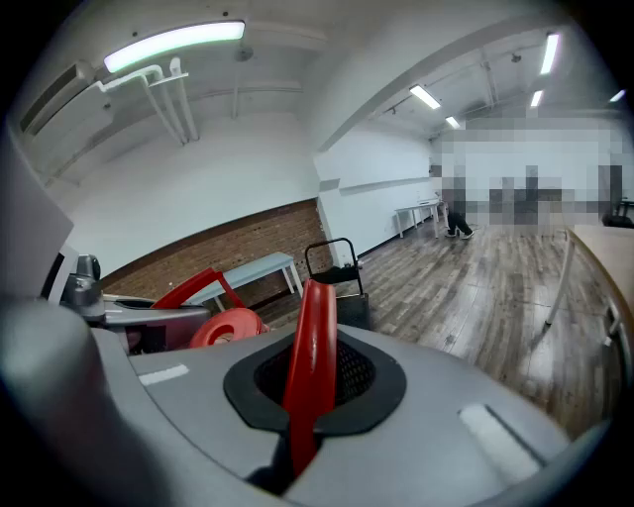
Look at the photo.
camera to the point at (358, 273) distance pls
1.39 m.
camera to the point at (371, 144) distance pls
2.99 m.
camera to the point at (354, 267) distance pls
1.39 m.
